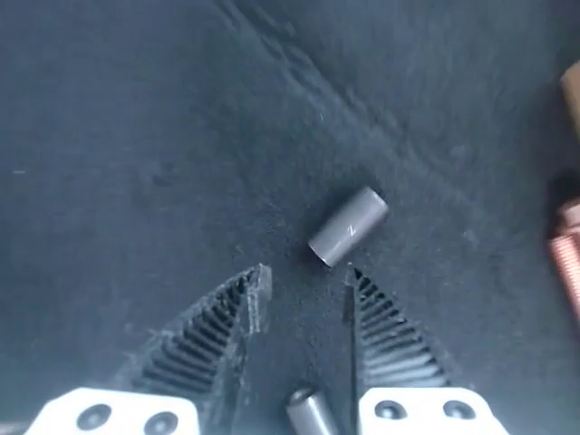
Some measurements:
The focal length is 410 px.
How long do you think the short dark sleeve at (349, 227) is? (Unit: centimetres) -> Around 3.8cm, longest side.
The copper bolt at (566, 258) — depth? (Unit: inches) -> Estimated at 6.9in.
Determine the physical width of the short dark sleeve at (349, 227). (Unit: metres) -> 0.016m or so.
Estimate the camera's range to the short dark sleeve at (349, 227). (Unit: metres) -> Its depth is about 0.177m.
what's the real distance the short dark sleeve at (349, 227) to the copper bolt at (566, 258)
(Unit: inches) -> It's about 3.7in.
